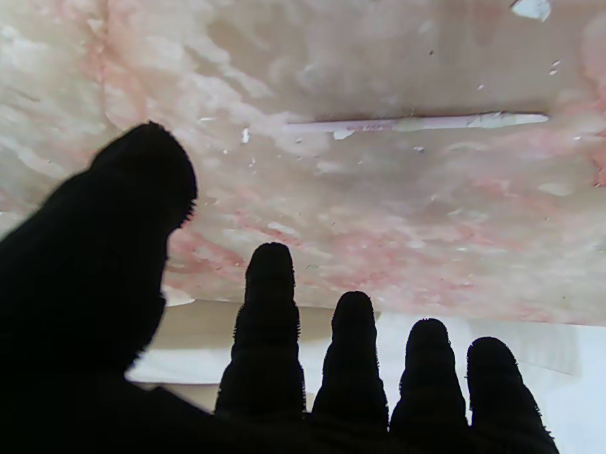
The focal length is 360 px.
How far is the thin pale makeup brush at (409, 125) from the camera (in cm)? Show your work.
Physical size ≈ 14.2 cm
Endpoints: (298, 132), (548, 118)
Apparent size = √((548 - 298)² + (132 - 118)²) = 250 px
Depth = focal length × physical size / apparent size = 360 × 14.2 / 250 = 20.4 cm
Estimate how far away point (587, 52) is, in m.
0.155
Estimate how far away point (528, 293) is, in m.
0.401
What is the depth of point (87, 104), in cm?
24.5
